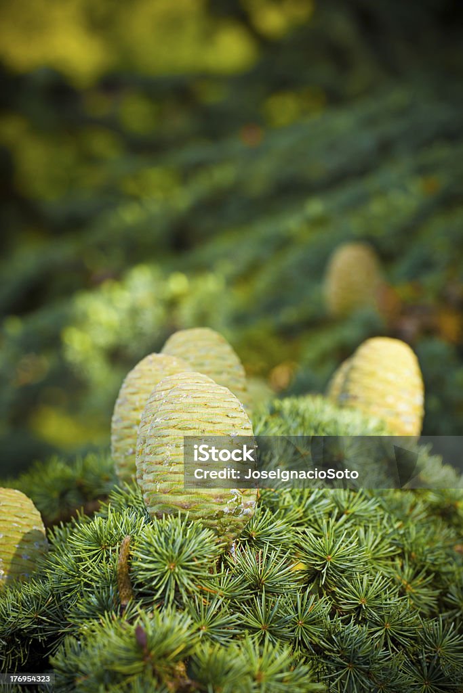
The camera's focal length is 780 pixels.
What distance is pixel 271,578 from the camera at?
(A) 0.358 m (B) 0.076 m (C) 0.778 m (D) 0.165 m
(A)
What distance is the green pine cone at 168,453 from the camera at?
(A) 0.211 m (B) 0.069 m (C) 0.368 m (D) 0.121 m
(C)
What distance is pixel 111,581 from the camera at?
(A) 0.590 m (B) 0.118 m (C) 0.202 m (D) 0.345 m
(D)
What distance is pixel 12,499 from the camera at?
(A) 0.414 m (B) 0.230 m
(A)
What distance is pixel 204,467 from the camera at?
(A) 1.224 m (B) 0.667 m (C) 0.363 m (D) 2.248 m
(C)
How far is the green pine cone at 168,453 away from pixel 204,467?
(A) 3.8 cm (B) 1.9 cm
(B)
